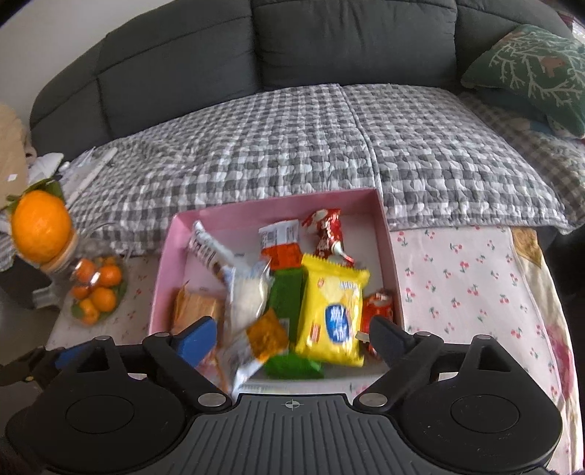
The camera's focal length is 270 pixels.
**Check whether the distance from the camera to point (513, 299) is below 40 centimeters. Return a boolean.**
True

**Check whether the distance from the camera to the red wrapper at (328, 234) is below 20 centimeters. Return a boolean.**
False

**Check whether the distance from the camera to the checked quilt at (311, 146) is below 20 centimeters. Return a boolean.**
False

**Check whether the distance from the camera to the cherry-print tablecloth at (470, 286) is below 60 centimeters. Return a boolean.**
True

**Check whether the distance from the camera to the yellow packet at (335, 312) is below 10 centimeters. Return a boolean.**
False

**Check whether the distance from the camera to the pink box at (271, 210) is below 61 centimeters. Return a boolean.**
True

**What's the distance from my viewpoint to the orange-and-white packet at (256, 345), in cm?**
About 21.9 centimeters from the camera.

